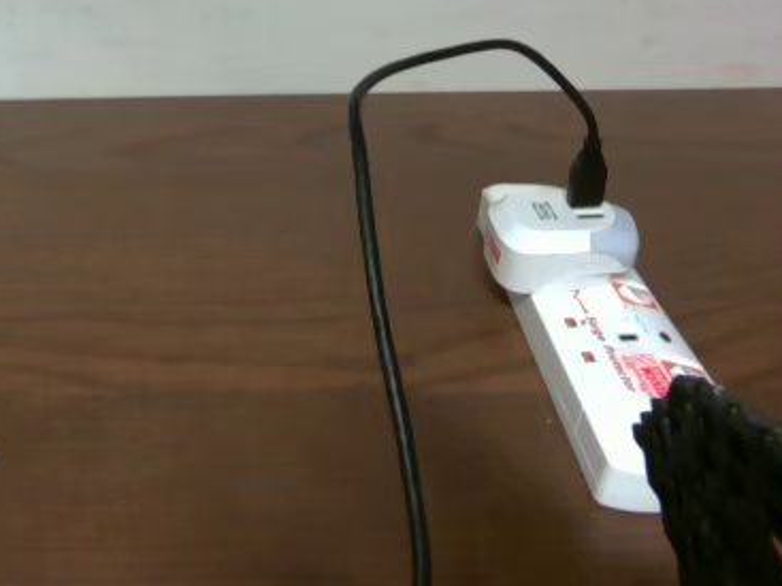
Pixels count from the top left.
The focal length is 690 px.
Is the socket at x=606, y=365 less than 400mm from where the fingers end? Yes or no? yes
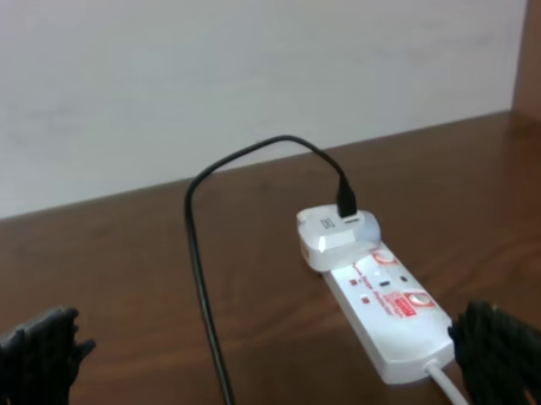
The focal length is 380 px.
Is the charger at x=193, y=245 less than 500mm from where the fingers end? Yes or no? yes
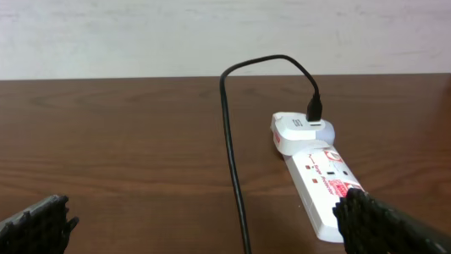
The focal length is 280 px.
Is the socket at x=321, y=183 less than 500mm from where the fingers end? Yes or no? yes
